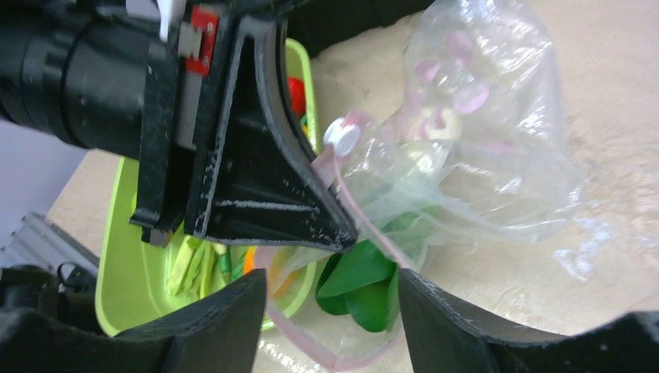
Please determine whether point column 263, row 146 is closer to the camera than point column 599, row 270.
a: Yes
b: No
-> a
Give me the range from the camera to point column 69, row 249.
a: 21 inches
b: 45 inches
-> a
Find the distance between point column 173, row 67 and the camera.
a: 9 inches
b: 4 inches
-> b
Give me the range from the camera to point column 74, row 15.
a: 13 inches
b: 8 inches
c: 5 inches
-> c
Which has the lower depth value, point column 163, row 138 or point column 627, row 228?
a: point column 163, row 138
b: point column 627, row 228
-> a
